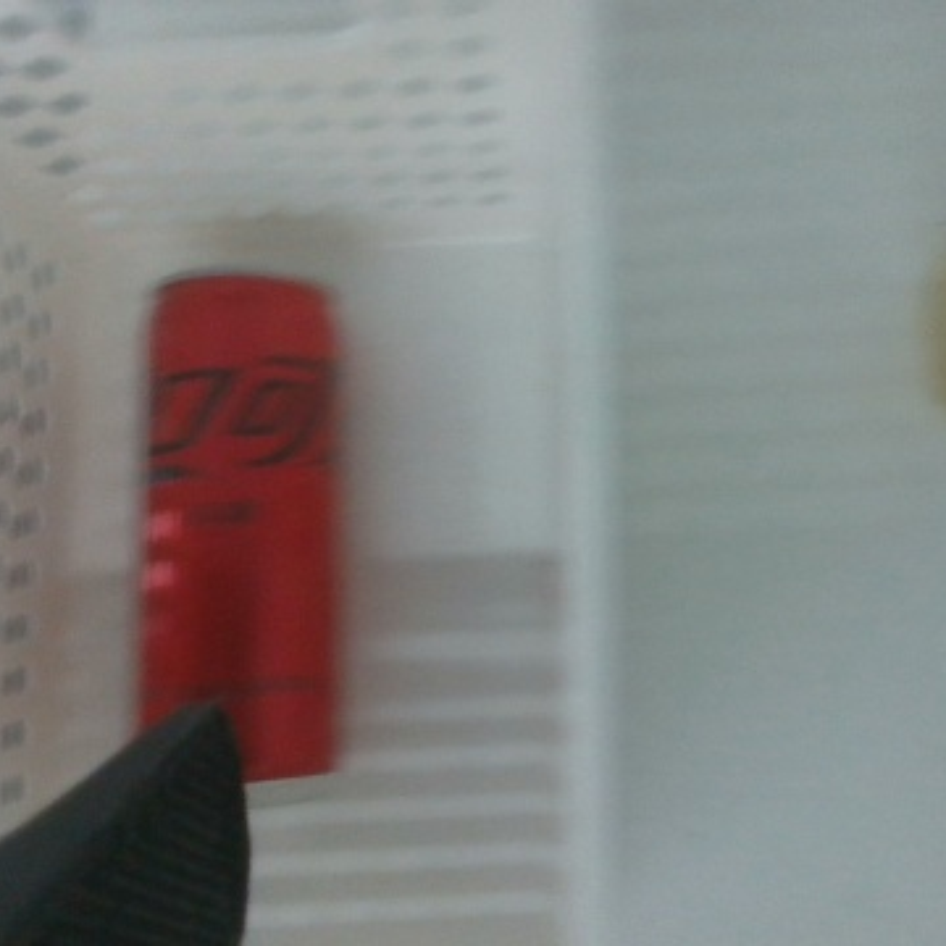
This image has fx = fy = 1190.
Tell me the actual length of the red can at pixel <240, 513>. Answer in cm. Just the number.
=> 11.8
